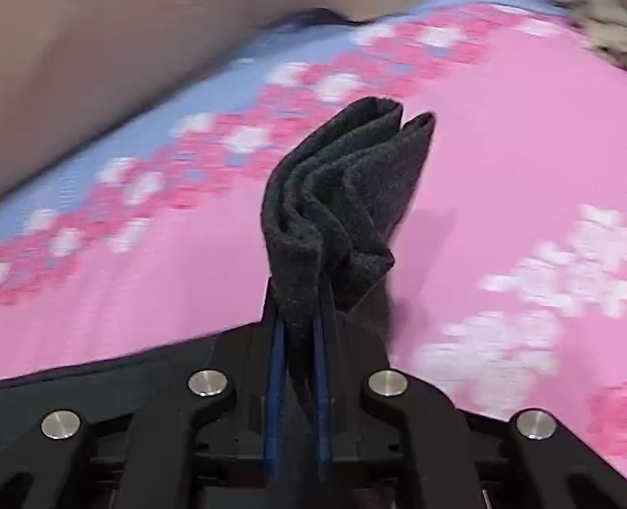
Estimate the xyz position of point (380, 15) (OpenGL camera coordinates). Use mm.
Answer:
(70, 237, -435)

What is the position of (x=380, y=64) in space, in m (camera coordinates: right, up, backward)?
(0.060, 0.166, -0.396)

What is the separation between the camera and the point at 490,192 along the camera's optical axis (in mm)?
271

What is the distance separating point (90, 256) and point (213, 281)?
13.8cm

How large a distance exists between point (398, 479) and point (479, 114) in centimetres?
29.7

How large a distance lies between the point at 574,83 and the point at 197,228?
29.8 centimetres

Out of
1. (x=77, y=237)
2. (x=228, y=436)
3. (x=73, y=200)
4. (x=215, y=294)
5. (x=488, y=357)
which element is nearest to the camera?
(x=228, y=436)

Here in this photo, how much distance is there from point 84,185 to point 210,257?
220 mm

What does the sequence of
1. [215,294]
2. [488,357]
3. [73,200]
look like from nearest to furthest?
[488,357] < [215,294] < [73,200]

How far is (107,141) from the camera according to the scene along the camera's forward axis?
1.574 feet

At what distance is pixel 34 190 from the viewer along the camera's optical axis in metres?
0.48

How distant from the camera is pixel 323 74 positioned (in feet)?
1.36

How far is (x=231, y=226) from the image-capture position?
0.33 metres

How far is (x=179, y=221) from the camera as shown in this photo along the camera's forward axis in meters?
0.35

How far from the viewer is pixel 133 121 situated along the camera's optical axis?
485mm

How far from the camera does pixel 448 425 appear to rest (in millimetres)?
72

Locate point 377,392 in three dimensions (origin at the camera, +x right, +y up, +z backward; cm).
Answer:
(1.1, -2.4, -7.9)

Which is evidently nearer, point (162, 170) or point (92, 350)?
point (92, 350)

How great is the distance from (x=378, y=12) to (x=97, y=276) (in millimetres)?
361

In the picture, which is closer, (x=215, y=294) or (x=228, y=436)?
(x=228, y=436)

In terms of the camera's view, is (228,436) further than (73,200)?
No

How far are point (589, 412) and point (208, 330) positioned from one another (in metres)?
0.21

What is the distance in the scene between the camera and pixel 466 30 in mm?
379
